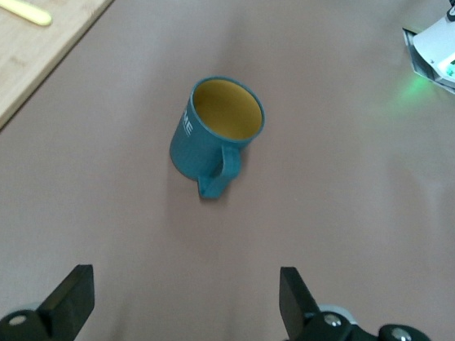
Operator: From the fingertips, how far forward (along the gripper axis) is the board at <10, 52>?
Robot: 0.203 metres.
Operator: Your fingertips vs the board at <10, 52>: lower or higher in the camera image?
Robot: Lower.
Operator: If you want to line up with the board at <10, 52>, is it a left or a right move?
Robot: Left.
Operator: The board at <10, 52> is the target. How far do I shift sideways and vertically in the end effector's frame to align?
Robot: Left 0.213 metres and up 0.159 metres.
